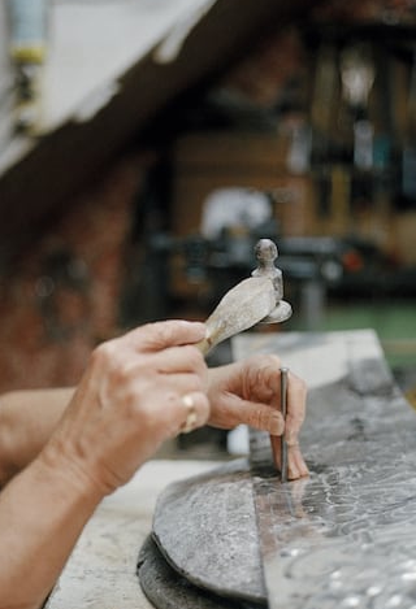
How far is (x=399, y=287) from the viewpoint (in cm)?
504

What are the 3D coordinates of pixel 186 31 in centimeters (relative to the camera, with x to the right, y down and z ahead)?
(-9, -120, 391)

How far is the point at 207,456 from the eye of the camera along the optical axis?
2.08 metres

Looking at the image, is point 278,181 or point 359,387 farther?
point 278,181

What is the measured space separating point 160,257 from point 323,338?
339 cm

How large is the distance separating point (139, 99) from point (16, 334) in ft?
6.14

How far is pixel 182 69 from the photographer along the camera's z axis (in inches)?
184

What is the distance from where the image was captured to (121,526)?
1.38 metres

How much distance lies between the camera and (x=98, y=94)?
376cm

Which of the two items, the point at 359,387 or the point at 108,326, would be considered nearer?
the point at 359,387

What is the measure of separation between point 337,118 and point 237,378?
4253mm

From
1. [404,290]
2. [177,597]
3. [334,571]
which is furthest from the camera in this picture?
[404,290]

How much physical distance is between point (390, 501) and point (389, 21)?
15.1 ft

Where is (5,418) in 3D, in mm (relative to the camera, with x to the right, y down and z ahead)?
(-345, 195, 1498)

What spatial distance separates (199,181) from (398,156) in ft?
3.89

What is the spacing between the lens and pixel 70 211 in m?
5.63

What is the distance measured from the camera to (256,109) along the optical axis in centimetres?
526

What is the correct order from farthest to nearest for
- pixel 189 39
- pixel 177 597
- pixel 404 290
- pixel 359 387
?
pixel 404 290 > pixel 189 39 > pixel 359 387 > pixel 177 597

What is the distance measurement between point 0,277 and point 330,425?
452 cm

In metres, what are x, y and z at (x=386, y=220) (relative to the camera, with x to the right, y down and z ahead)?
(1.07, -0.51, 5.30)

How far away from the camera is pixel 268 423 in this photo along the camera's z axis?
48.1 inches

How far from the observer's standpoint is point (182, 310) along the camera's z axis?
5.32 metres

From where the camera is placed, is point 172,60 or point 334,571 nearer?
point 334,571
